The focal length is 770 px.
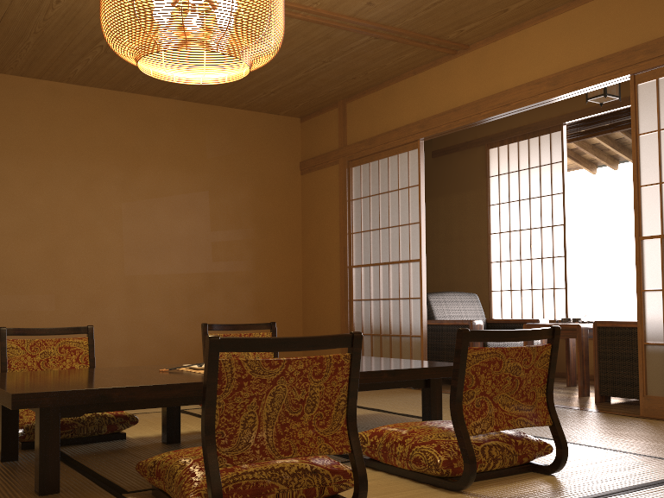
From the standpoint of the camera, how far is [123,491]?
8.52 feet

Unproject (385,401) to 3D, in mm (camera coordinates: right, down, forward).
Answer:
(357, 1020, 5077)

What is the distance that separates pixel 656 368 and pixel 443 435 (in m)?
4.08

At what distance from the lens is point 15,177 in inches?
239

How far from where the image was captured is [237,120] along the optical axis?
23.5ft

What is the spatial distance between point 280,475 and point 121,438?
1.67 meters

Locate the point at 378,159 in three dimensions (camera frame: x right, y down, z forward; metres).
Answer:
(0.39, -0.75, 6.46)

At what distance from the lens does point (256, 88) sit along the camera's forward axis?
6529 millimetres

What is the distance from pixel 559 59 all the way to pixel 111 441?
3.46 m

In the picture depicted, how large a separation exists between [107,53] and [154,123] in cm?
116

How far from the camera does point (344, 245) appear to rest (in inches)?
267

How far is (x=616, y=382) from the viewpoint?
4.77 m

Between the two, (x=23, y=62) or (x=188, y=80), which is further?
(x=23, y=62)

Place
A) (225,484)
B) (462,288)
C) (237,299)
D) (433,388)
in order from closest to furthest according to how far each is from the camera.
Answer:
1. (225,484)
2. (433,388)
3. (237,299)
4. (462,288)

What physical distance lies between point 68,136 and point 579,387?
4.43 m

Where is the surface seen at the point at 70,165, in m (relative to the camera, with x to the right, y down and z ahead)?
(-2.14, -0.68, 6.31)

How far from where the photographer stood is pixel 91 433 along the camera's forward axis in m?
3.57

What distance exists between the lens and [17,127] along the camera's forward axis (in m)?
6.11

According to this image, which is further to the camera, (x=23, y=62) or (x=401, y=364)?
(x=23, y=62)

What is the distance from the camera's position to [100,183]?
253 inches

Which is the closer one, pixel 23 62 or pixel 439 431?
pixel 439 431

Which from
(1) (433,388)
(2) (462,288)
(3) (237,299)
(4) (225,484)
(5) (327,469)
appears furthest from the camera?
(2) (462,288)

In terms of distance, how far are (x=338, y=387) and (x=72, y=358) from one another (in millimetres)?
2339
